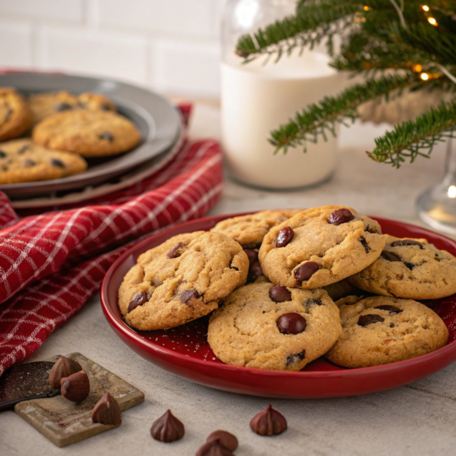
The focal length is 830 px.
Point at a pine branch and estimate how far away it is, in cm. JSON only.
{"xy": [335, 111], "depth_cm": 61.7}
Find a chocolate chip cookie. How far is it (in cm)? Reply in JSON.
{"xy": [274, 326], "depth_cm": 46.6}
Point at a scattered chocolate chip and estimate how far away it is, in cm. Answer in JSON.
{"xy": [268, 422], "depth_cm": 44.0}
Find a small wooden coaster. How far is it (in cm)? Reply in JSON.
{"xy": [75, 414], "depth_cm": 45.1}
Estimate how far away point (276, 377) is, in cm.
43.8
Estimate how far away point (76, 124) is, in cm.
75.1
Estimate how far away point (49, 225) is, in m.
0.584
